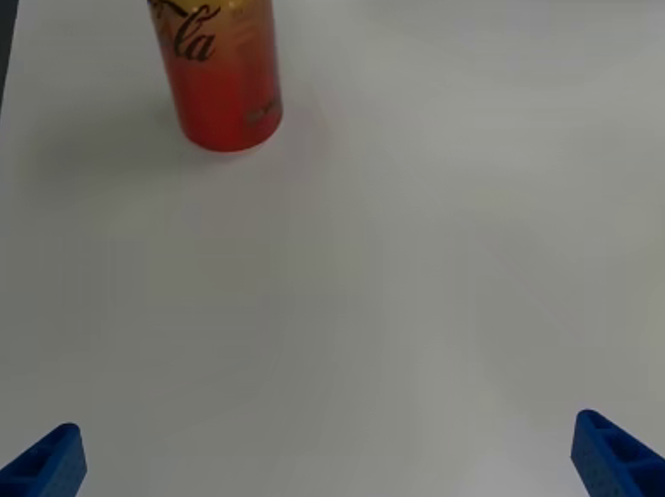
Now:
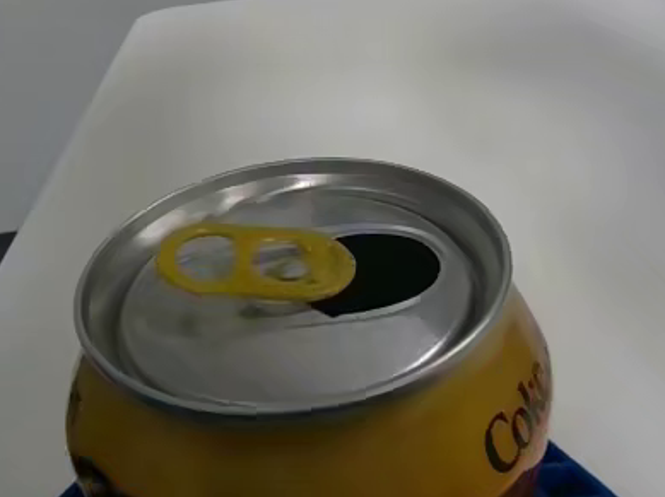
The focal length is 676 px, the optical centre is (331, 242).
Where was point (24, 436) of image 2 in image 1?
[75, 48]
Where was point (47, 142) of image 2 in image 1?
out of view
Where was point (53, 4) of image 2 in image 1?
out of view
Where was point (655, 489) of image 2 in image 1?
[359, 63]
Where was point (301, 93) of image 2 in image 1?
out of view
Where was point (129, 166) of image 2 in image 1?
out of view
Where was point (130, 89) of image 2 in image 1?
out of view
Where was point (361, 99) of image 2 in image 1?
out of view
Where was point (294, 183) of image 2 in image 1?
out of view
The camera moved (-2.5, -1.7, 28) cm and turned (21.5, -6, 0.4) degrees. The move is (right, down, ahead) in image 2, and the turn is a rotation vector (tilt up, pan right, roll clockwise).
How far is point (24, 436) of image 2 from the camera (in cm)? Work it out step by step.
Same point in image 1: (75, 48)
Lens distortion: small
Corrected for the turn = (75, 48) rotated by (-21.5, 6, -0.4) degrees = (160, 311)
Shift in x = 160 - 24 = 136 px
Pixels from centre = 160 - 331 = -171 px
Depth = (focal length * move right - pixels from centre * move ahead) / shift = (676 * (-2.5) - (-171) * 28) / 136 = (-1690 - (-4788)) / 136 = 3098 / 136 = 22.8 cm
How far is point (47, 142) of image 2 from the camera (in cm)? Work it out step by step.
Same point in image 1: out of view, so can't triangulate
Depth: about 160.5 cm
